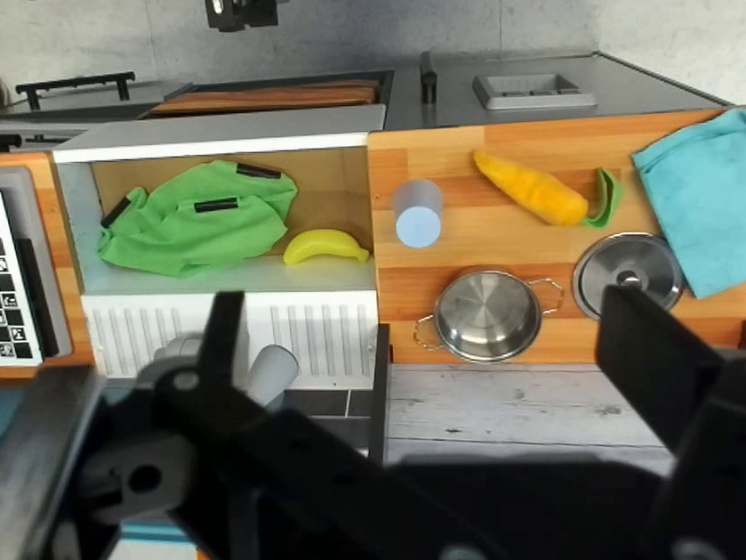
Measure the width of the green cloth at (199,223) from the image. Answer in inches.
4.5 in.

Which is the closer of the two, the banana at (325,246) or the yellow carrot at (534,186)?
The yellow carrot.

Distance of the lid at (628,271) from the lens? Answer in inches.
24.1 in.

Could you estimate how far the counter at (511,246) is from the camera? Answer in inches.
24.6 in.

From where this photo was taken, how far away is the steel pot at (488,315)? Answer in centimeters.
65.1 cm.

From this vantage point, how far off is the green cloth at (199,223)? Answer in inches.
29.4 in.

